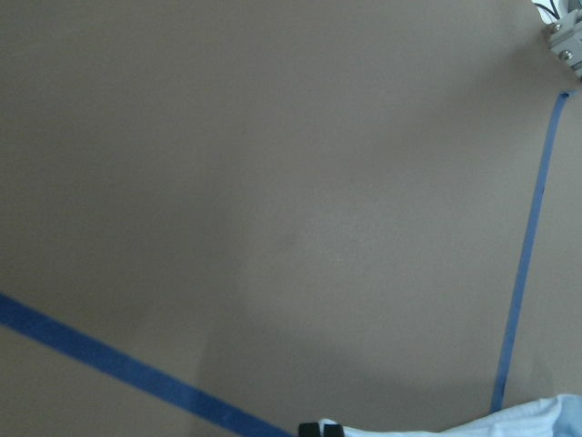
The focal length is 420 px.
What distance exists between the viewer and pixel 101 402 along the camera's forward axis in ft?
0.560

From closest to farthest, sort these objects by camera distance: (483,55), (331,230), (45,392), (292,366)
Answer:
1. (45,392)
2. (292,366)
3. (331,230)
4. (483,55)

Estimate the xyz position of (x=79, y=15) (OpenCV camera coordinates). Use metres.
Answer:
(-0.101, -0.098, 0.201)

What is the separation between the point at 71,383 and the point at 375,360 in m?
0.150

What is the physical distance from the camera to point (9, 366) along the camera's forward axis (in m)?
0.160

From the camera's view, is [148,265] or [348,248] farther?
[348,248]

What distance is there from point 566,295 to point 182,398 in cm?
29.3

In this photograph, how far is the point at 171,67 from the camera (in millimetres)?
216

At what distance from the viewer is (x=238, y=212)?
216 millimetres

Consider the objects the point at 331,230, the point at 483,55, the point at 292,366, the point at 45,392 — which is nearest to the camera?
the point at 45,392

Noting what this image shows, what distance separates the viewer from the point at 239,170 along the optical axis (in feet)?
0.725

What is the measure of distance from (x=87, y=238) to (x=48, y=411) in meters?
0.069

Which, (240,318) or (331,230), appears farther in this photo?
(331,230)

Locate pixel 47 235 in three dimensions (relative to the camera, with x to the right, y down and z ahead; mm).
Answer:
(-102, 6, 176)

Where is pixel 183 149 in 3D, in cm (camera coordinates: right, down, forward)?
(-5.4, -3.5, 21.0)

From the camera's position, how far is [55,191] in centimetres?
18.1

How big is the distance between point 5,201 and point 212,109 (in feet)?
0.338

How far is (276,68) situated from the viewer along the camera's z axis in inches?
9.66

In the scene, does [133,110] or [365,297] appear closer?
[133,110]

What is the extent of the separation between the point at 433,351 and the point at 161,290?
0.537 feet

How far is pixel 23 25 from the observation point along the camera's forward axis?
0.189 meters

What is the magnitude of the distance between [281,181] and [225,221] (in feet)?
0.131

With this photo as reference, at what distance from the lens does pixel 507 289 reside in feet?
0.965
